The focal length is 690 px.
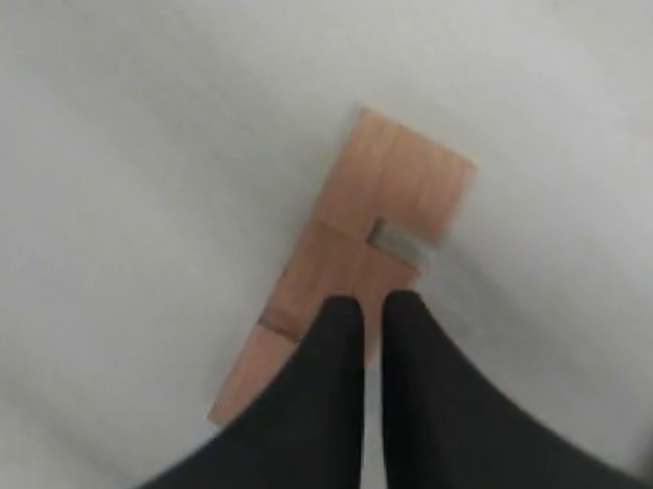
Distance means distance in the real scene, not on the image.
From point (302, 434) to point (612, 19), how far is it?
0.335 feet

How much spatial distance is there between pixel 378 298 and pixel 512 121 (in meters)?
0.05

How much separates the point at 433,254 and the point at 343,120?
0.110 feet

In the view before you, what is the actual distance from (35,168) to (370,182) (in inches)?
2.93

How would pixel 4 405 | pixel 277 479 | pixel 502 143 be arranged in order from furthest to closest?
1. pixel 4 405
2. pixel 502 143
3. pixel 277 479

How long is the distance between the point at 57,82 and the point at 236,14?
0.140ft

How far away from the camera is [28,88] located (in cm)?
15.2

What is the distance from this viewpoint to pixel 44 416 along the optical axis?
0.546ft

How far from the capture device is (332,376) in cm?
8.9

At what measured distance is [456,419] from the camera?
0.08 meters

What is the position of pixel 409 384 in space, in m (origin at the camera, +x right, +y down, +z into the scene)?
(0.010, 0.017, 0.087)

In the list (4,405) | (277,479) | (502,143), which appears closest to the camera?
(277,479)

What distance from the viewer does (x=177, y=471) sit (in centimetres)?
6.9

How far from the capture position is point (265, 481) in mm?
65

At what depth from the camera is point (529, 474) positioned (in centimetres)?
6.5

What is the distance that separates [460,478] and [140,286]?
108mm

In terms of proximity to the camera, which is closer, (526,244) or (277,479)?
(277,479)

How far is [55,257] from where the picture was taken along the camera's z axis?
0.521ft

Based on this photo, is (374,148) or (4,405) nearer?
(374,148)

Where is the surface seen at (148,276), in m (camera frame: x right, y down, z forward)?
(-0.039, 0.007, 0.156)

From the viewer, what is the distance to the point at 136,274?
0.16 meters

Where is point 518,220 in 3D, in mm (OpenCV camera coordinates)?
(39, -5, 141)

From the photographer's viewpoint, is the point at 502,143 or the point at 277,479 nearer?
the point at 277,479
